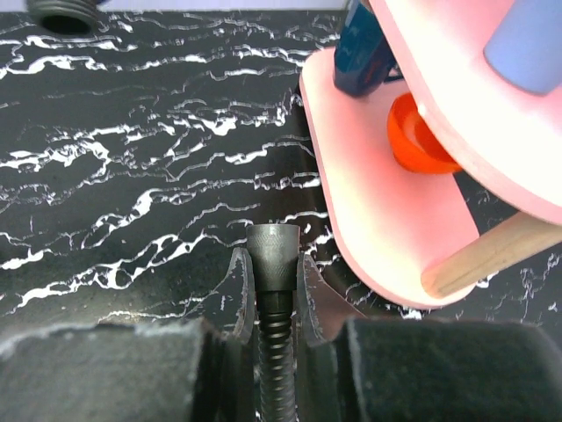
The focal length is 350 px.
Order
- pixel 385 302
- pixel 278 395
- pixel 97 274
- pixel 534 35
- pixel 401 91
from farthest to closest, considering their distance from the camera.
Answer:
pixel 401 91 → pixel 385 302 → pixel 97 274 → pixel 534 35 → pixel 278 395

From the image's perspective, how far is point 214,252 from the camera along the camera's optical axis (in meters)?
0.33

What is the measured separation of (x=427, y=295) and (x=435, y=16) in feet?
0.81

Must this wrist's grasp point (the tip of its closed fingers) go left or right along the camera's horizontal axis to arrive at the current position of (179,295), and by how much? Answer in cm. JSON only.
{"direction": "left", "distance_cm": 9.0}

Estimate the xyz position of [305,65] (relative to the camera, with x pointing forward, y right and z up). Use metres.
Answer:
(0.478, 0.029, 0.208)

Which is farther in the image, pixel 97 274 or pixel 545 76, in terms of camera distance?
pixel 97 274

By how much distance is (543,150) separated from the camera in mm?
217

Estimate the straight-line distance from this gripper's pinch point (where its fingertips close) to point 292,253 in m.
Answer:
0.01

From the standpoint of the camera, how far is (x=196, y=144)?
39.3 cm

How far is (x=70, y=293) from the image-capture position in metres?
0.28

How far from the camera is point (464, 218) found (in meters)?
0.41

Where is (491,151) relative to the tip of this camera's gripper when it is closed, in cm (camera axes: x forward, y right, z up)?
(5.2, 12.4, 5.7)

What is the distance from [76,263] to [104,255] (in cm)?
2.2

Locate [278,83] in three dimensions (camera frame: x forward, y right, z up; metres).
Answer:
(0.488, -0.008, 0.187)

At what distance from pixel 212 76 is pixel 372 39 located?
210 mm

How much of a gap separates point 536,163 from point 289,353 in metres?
0.19

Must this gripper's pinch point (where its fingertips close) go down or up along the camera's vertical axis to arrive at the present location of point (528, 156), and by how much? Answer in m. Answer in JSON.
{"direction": "up", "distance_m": 0.055}

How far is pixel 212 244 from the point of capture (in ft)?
1.10

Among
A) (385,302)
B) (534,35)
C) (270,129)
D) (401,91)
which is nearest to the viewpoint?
(534,35)

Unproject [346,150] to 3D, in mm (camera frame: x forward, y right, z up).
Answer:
(413, 74, 77)

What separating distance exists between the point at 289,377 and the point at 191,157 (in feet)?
0.98

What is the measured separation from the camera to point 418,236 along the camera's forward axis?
372mm

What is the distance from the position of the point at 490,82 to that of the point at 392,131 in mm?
143

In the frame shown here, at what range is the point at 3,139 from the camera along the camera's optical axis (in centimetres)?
33.4

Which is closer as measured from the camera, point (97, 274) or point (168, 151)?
point (97, 274)

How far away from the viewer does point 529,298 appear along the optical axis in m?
0.41

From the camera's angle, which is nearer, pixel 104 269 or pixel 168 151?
pixel 104 269
